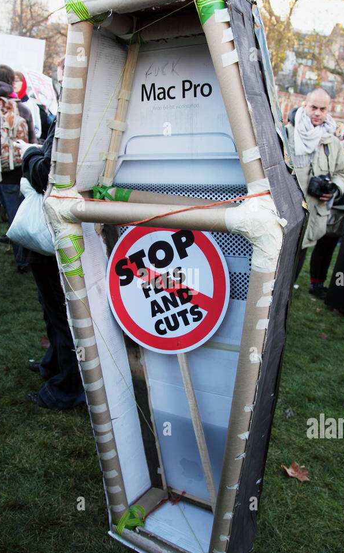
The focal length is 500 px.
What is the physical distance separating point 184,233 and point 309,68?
95.6ft

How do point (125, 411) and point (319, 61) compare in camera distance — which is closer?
point (125, 411)

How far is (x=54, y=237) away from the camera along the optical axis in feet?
6.52

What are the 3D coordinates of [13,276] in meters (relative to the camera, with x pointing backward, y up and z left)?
(-5.85, -0.01, 1.84)

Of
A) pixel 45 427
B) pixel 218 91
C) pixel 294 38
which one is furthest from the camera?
pixel 294 38

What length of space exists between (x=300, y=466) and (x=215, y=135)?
207cm

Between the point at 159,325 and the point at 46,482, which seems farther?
the point at 46,482

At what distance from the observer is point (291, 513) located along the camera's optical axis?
2582mm

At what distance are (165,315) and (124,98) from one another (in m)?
0.87

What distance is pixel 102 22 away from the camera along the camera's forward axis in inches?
70.0

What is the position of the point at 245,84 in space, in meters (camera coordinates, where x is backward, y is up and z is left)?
(-1.54, 0.57, -0.22)

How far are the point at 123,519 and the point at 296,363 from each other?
8.13 feet

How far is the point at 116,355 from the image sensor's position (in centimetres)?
229

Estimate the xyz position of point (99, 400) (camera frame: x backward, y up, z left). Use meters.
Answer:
(-2.14, -0.53, 0.31)

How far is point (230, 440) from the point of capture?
1.83 metres

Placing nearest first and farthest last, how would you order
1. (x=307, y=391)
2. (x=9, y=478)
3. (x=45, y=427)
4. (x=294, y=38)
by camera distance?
1. (x=9, y=478)
2. (x=45, y=427)
3. (x=307, y=391)
4. (x=294, y=38)

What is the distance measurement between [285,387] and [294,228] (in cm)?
245

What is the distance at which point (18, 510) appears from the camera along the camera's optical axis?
8.13ft

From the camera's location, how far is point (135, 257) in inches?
83.9

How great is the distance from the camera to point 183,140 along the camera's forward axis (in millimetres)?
1920

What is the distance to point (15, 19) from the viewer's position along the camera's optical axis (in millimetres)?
30170

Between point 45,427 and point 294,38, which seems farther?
point 294,38

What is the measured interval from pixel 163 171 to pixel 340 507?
201 centimetres
